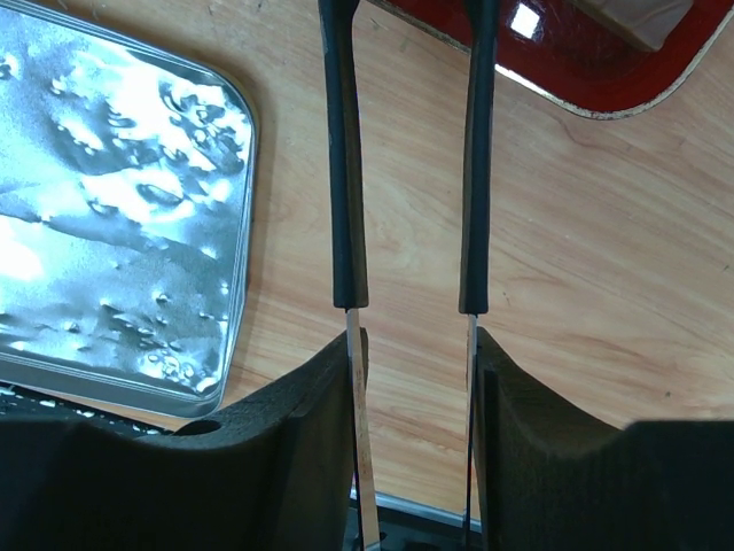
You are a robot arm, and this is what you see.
Operator: does the gripper need to shift right to line up with the shiny silver tray at (104, 129)
A: No B: Yes
Robot: A
Operator: how far is the glossy red tray at (563, 56) off the gripper centerline, left or right?
A: left by 0.05 metres B: right by 0.05 metres
Robot: B
Operator: Measured only along the gripper's pointing direction, how far away from the fingertips is the glossy red tray at (563, 56)?
A: 0.02 metres B: 0.09 metres C: 0.06 metres D: 0.04 metres
Robot: B
Operator: Gripper pointing at the chocolate at (634, 23) with under 0.04 metres of offset from its axis?
A: Yes B: No
Robot: B
Operator: Along the approach direction, how far must the gripper still advance to reach the shiny silver tray at (104, 129)?
A: 0.04 metres B: 0.09 metres C: 0.06 metres D: 0.03 metres
Robot: B
Operator: How far forward must the end effector still travel before its fingertips draw level with the chocolate at (634, 23)?
A: 0.38 metres B: 0.04 metres C: 0.18 metres D: 0.08 metres
Robot: D
